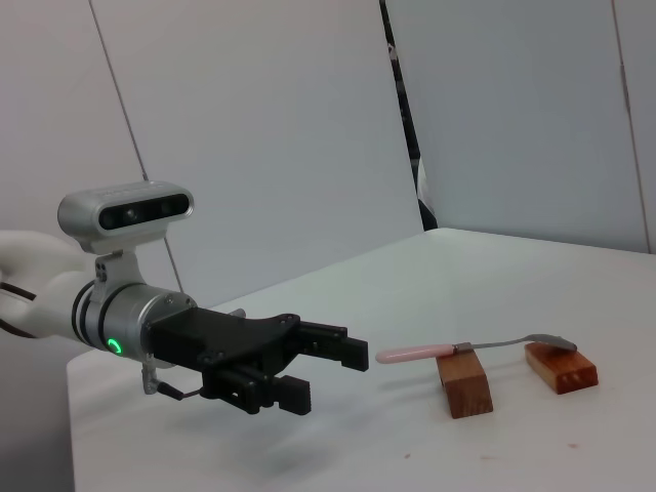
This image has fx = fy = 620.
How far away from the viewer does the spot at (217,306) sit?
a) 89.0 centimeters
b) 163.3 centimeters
a) 89.0 centimeters
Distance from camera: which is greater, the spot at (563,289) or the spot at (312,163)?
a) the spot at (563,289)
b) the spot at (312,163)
b) the spot at (312,163)
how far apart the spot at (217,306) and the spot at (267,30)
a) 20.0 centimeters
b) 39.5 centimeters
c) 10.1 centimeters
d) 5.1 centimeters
b) 39.5 centimeters
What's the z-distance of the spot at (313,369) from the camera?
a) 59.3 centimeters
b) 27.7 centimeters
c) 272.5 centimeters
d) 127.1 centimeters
a) 59.3 centimeters
